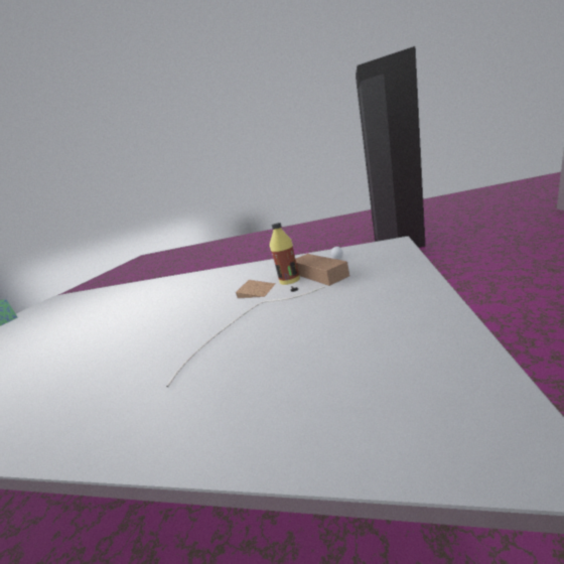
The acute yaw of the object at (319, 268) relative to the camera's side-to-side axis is 59°.
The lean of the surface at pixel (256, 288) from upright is 76°.
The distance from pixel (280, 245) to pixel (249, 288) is 0.172 m.
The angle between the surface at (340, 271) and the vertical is 1°.
